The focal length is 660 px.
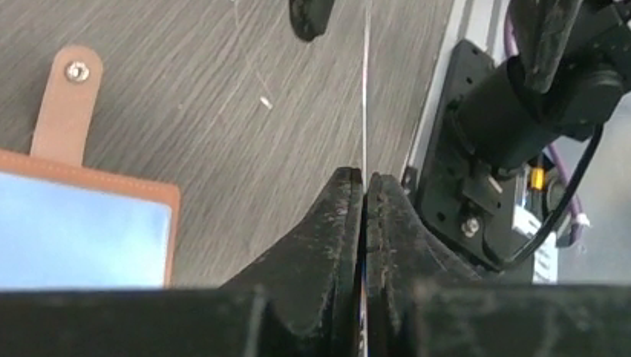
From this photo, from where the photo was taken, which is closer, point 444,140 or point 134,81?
point 134,81

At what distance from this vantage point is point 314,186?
0.37 meters

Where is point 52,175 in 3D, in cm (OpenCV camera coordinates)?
(-10.7, -0.2, 28.3)

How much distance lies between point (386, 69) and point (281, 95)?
0.334 ft

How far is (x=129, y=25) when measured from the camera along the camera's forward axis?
0.36 meters

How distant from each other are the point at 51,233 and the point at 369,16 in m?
0.29

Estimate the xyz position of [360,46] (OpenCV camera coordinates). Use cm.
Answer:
(3.2, -9.2, 45.7)

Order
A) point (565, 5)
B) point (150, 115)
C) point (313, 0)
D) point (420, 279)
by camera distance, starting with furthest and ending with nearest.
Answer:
point (150, 115), point (313, 0), point (565, 5), point (420, 279)

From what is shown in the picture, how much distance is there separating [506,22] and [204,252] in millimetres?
393

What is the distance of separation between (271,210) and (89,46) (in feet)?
0.40

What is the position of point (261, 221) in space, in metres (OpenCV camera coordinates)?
(-0.026, 0.021, 0.339)

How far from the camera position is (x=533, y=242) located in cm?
39.2

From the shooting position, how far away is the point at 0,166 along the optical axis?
275mm

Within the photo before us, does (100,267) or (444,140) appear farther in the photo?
(444,140)

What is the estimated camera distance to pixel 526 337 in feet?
0.11

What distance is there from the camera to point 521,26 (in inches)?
14.92

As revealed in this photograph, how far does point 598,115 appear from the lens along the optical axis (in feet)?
1.20

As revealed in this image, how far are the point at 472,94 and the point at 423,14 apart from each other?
11.4 cm

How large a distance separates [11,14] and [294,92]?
15.5 cm

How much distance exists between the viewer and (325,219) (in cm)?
11.2

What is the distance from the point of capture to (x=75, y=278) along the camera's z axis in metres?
0.27

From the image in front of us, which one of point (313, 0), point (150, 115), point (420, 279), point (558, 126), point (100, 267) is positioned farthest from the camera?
point (558, 126)
